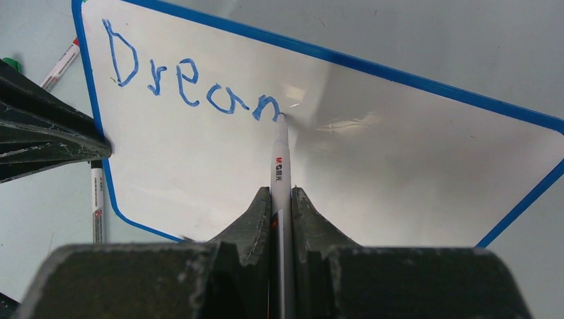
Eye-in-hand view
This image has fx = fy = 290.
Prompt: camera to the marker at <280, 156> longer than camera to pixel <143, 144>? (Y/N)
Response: N.

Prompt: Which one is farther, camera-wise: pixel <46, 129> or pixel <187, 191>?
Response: Pixel <187, 191>.

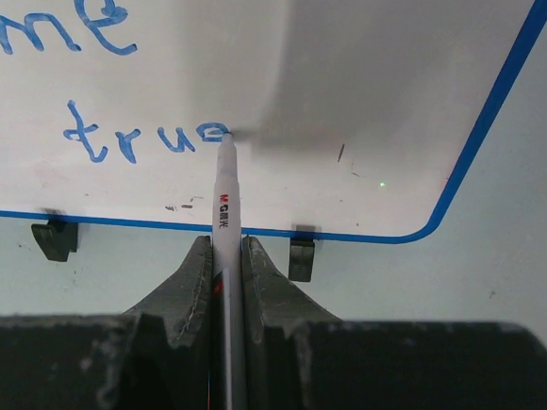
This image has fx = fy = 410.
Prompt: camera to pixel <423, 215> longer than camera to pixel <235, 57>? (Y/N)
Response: Y.

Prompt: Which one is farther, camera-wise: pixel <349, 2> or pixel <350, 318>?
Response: Pixel <350, 318>.

